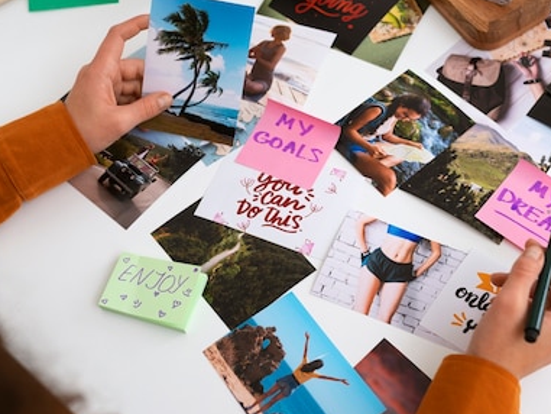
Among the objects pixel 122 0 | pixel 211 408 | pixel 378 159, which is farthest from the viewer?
pixel 122 0

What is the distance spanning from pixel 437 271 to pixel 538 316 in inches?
4.9

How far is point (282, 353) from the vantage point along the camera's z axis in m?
0.74

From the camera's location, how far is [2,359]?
54cm

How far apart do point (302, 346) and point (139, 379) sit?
0.56ft

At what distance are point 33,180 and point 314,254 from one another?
337 millimetres

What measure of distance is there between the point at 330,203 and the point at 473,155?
7.3 inches

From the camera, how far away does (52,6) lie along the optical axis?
993 millimetres

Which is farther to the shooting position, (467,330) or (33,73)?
(33,73)

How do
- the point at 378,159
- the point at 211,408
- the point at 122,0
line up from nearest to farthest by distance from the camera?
the point at 211,408
the point at 378,159
the point at 122,0

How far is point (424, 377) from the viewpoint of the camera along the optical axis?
2.36 ft

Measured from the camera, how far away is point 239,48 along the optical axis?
0.89 metres

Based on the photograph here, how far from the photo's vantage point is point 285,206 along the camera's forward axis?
82cm

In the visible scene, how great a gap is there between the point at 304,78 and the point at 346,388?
1.33 feet

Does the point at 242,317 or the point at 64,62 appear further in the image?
the point at 64,62

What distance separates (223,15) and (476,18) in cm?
33

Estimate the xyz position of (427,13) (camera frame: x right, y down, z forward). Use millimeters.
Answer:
(207, -262, 958)

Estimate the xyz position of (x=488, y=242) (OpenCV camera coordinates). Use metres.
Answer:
(0.24, 0.04, 0.79)

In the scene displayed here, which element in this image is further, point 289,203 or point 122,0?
point 122,0

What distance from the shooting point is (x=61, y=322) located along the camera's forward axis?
2.51ft

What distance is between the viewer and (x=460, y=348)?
73 centimetres

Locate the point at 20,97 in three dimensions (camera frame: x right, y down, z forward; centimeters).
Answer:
(-32, -14, 92)

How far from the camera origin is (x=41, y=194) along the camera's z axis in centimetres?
85
